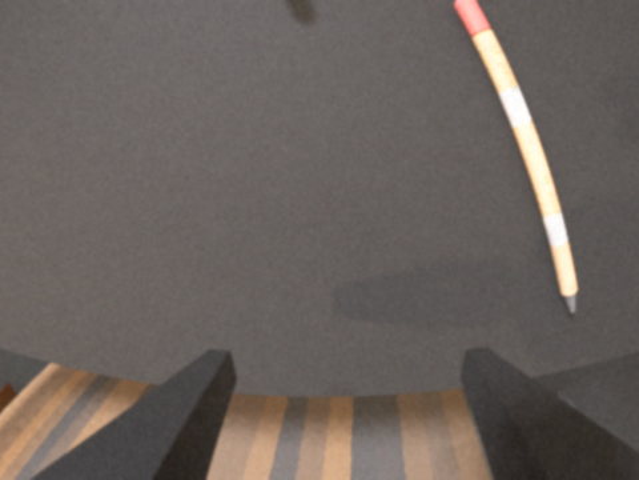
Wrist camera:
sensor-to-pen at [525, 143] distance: 4.0 inches
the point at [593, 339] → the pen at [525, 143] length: 4.5 inches
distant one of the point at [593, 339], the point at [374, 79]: the point at [593, 339]
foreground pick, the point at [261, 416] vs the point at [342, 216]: the point at [342, 216]
